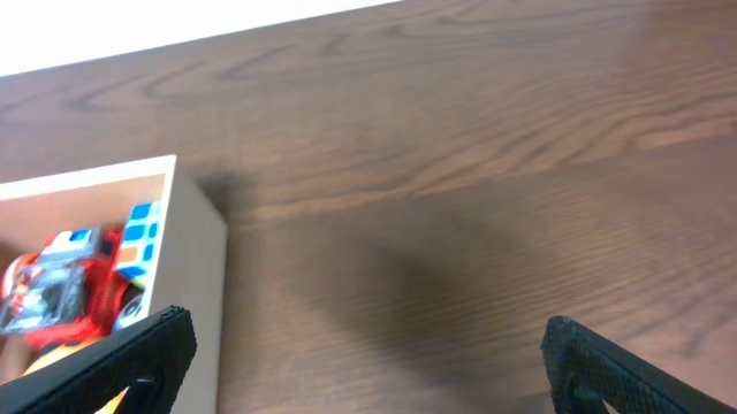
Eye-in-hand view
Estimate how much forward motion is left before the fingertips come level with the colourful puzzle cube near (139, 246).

Around 0.17 m forward.

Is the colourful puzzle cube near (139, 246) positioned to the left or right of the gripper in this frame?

Confirmed: left.

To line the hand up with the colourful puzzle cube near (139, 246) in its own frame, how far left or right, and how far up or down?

Move the gripper 0.17 m left and 0.07 m down.

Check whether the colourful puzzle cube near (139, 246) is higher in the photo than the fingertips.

Yes.

